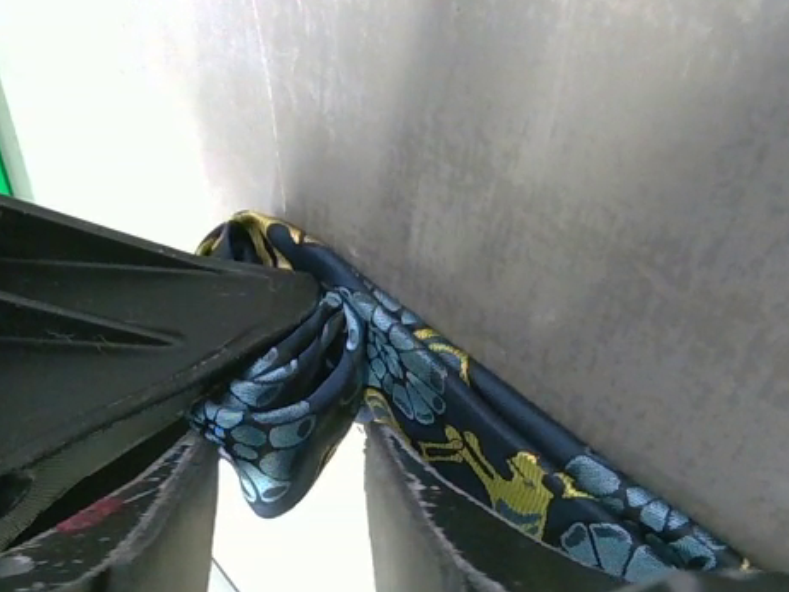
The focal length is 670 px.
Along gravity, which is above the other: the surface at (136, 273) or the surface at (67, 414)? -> The surface at (67, 414)
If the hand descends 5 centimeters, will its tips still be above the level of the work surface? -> No
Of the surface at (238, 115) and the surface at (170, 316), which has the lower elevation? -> The surface at (238, 115)
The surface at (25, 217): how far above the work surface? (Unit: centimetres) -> 5.6 centimeters
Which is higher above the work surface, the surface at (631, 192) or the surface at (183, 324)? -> The surface at (183, 324)
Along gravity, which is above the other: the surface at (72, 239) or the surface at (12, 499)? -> The surface at (12, 499)
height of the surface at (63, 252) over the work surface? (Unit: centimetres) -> 5.1 centimeters
